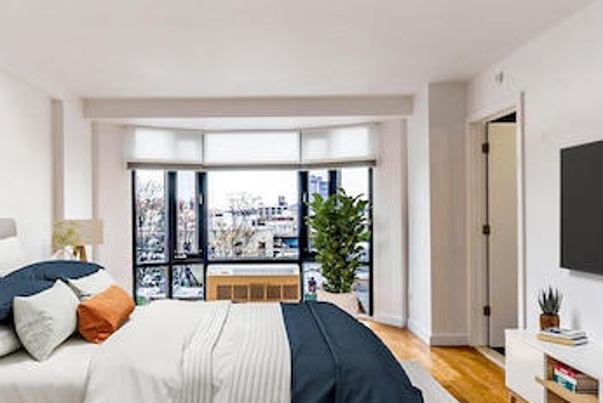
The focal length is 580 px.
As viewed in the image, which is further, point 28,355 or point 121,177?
point 121,177

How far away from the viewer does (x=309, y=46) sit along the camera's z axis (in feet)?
13.7

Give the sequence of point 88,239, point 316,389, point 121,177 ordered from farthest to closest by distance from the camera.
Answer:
point 121,177 > point 88,239 > point 316,389

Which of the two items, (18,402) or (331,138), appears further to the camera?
(331,138)

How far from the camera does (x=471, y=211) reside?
17.6 ft

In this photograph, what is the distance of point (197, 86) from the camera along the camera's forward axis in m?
5.33

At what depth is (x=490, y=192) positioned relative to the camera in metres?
5.39

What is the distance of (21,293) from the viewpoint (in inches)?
101

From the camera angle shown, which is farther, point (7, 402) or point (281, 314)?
point (281, 314)

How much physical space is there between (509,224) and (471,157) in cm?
70

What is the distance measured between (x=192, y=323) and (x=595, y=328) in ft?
7.65

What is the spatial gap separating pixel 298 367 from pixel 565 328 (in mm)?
2231

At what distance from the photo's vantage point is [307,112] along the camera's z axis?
5912 millimetres

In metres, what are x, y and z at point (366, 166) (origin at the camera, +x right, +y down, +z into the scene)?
(0.74, -0.39, 6.77)

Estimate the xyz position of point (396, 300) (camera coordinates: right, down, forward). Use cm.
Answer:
(105, 112, 651)

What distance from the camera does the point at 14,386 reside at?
2.23 meters

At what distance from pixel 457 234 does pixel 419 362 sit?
50.9 inches

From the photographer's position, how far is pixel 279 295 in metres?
6.94

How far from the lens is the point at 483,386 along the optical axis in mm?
4193

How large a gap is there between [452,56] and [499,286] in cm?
217

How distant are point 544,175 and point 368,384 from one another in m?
2.55

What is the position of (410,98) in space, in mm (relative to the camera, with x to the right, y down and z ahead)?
(1089, -1033, 5998)

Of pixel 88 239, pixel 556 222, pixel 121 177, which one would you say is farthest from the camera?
pixel 121 177
